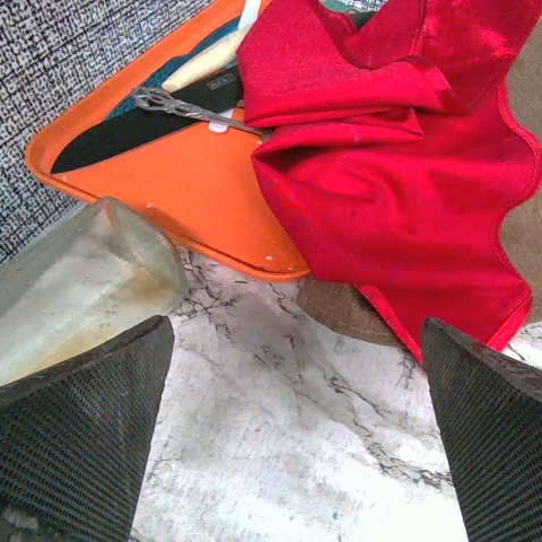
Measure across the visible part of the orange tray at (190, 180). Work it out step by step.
Real span ≈ 13.4 cm
Opposite edges: (58, 188), (256, 140)
Span in the image = √((256 − 58)² + (188 − 140)²) = 204 px
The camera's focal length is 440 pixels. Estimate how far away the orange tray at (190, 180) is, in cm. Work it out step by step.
Distance = focal length × real span / span in the image = 440 × 13.4 / 204 = 28.9 cm
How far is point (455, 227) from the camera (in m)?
0.254
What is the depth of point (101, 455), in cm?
9.9
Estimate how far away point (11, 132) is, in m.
0.280
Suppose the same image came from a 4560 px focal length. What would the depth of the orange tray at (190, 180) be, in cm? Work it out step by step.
Distance = focal length × real span / span in the image = 4560 × 13.4 / 204 = 299.5 cm
